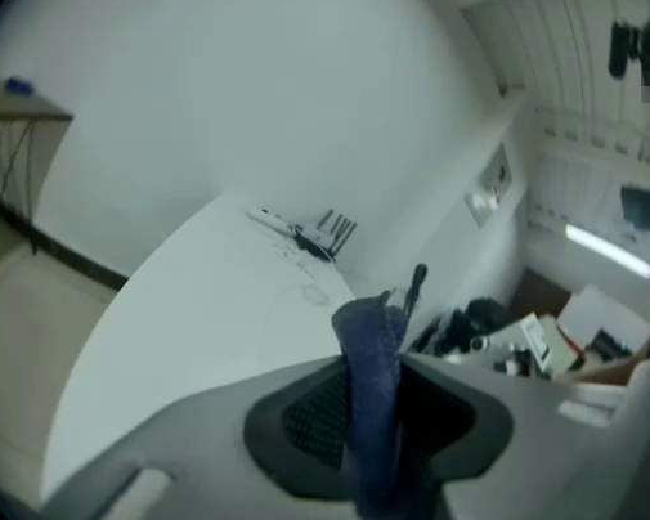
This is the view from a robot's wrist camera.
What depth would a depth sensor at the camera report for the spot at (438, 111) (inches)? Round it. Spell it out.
thirty-five inches

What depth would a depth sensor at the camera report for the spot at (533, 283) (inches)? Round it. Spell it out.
one hundred four inches

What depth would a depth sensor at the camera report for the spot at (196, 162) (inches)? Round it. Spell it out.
thirty inches

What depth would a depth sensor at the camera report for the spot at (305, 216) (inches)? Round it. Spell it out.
forty-one inches

